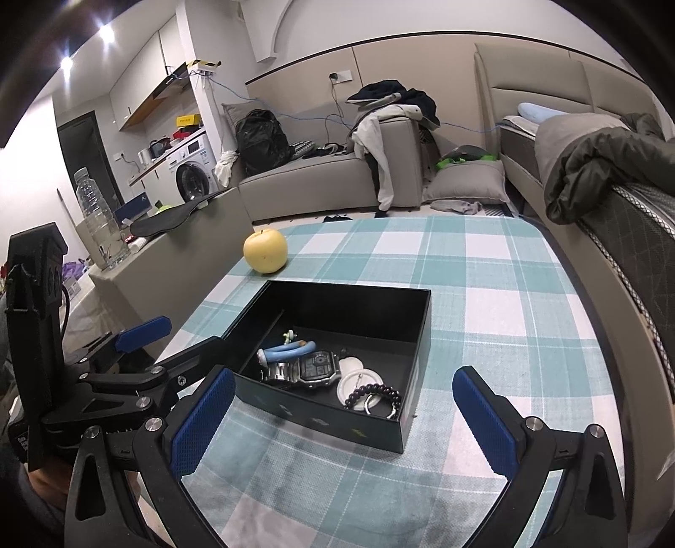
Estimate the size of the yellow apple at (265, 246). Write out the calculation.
Actual size ≈ 7.3 cm
Opposite edges: (265, 229), (265, 273)
Size in pixels = 273 - 229 = 44 px
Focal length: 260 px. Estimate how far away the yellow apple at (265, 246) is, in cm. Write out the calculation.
Depth = focal length * actual size / size in pixels = 260 * 7.3 / 44 = 43.1 cm
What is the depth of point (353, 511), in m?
0.14
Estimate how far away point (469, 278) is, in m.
0.32
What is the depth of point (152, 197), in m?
2.17
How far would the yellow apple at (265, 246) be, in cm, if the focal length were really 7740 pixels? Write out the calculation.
Depth = focal length * actual size / size in pixels = 7740 * 7.3 / 44 = 1284.1 cm
